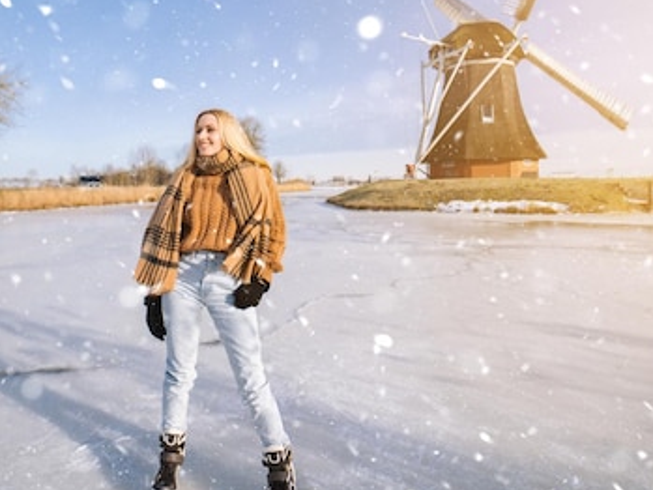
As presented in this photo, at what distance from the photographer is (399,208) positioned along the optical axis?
2362 centimetres

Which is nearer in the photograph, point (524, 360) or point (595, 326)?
point (524, 360)

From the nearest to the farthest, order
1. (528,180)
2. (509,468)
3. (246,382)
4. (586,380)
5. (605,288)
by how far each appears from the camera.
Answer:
(246,382) → (509,468) → (586,380) → (605,288) → (528,180)

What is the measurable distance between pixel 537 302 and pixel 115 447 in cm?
472

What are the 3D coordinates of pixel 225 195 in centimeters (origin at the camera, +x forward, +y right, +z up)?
(222, -42, 21)

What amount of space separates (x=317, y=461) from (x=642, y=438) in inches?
63.8

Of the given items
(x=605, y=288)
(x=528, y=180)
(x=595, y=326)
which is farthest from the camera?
(x=528, y=180)

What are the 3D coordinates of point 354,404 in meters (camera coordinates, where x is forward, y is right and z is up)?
(3.24, 0.13, -0.89)

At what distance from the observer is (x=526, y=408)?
333 centimetres

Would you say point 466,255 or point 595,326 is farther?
point 466,255

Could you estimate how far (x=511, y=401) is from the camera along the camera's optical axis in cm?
343

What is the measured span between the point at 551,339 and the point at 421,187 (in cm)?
2067

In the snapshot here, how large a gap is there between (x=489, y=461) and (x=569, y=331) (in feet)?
8.66

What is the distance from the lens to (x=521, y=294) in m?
6.47

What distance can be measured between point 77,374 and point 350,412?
1.84 meters

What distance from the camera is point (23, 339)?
4.32 metres

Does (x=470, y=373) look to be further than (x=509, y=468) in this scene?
Yes

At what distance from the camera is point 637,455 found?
113 inches

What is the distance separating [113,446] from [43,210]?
1057 inches

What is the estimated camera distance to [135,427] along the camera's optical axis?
284cm

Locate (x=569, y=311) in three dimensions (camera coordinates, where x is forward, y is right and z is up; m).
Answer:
(5.73, 2.26, -0.60)

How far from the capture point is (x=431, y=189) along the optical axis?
2441 centimetres

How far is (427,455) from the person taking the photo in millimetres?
2728
